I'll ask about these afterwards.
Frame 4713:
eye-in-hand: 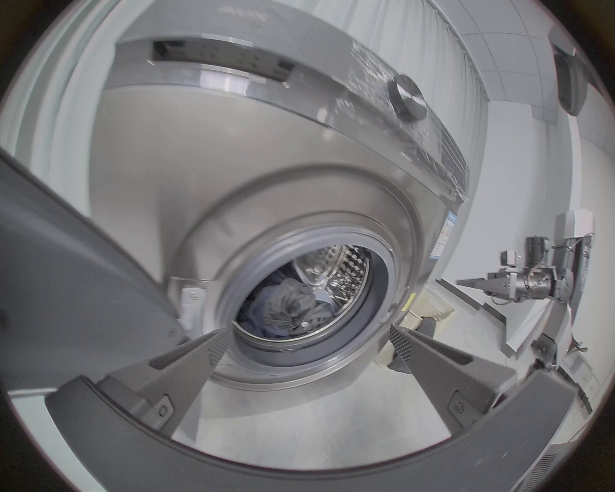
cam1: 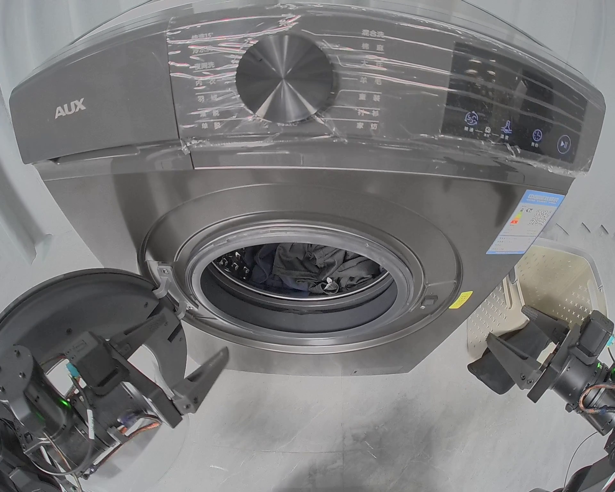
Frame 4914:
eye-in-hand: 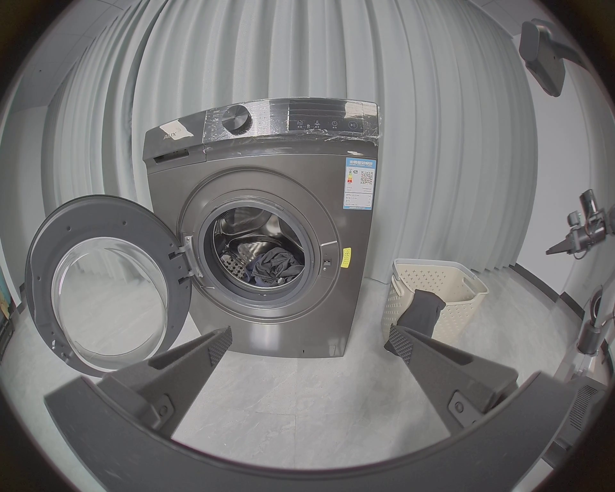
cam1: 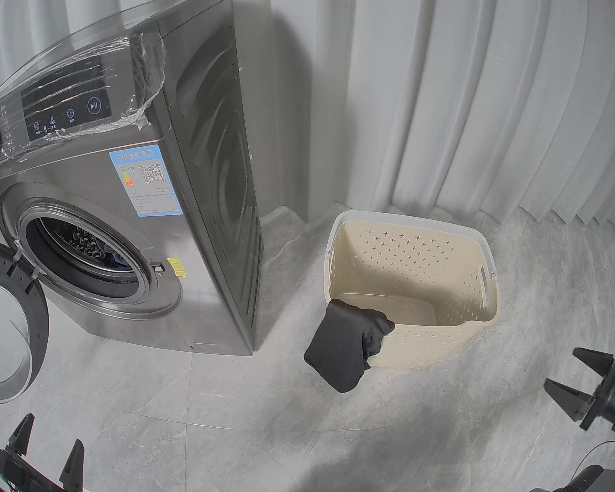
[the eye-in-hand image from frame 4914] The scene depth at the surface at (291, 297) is 46.7 centimetres.
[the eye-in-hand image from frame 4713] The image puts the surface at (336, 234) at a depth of 18.9 centimetres.
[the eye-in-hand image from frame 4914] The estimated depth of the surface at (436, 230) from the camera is 94.3 centimetres.
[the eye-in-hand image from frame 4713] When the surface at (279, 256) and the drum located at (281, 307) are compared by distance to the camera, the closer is the surface at (279, 256).
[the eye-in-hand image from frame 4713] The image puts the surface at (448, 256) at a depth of 171.3 centimetres.
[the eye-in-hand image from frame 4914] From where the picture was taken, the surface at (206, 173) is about 33.1 centimetres away.
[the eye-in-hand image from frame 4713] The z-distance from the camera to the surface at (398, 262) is 27.9 centimetres.
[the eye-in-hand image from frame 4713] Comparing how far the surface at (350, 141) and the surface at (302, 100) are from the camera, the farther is the surface at (350, 141).
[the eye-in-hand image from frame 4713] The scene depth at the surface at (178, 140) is 9.0 centimetres.
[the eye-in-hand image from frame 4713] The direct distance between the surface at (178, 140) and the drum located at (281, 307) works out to 41.1 centimetres.
